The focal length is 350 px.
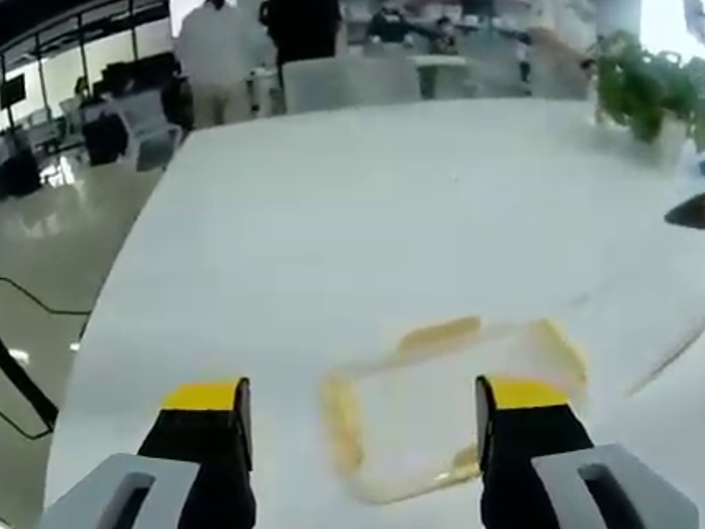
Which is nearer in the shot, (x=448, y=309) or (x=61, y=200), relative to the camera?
(x=448, y=309)

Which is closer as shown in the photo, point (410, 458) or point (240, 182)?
point (410, 458)

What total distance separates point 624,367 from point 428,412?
0.166 meters

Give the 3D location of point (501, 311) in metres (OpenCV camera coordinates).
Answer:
(0.128, 0.044, 0.284)

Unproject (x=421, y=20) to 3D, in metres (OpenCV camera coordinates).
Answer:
(0.755, -2.631, 3.098)

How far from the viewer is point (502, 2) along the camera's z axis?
304.4cm

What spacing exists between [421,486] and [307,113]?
0.959 meters

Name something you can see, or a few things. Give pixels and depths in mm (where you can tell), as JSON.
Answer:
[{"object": "white table", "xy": [370, 215], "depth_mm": 435}, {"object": "clear plastic food container", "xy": [444, 405]}, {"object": "potted green plant", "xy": [656, 96]}]

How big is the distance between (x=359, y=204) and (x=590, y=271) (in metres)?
0.302

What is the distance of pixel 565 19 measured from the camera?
38.36 inches

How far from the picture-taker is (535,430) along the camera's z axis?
77 millimetres

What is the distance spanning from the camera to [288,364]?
0.260 metres

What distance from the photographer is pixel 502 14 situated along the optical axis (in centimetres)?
306.0

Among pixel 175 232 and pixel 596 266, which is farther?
pixel 175 232

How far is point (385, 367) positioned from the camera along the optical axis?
0.252m

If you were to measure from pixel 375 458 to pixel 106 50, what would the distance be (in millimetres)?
4325

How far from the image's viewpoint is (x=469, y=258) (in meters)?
0.348

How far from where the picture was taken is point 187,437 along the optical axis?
7.0cm
